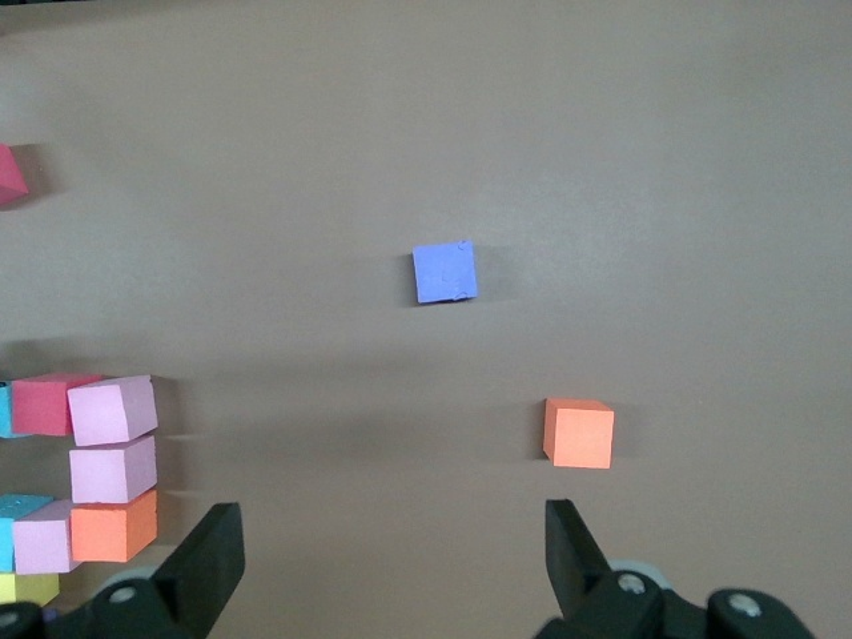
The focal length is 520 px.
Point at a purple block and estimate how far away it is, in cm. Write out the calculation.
Position in the image: (113, 412)
Endpoints: (108, 379), (117, 443)
Size in pixels = sqrt((117 - 108)^2 + (443 - 379)^2) = 65 px
Actual size: about 7.0 cm
Depth = focal length * actual size / size in pixels = 520 * 7.0 / 65 = 56.0 cm
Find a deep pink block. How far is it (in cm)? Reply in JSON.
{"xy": [40, 398], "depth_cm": 55.1}
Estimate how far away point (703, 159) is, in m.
0.575
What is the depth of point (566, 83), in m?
0.576
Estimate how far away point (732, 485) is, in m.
0.593
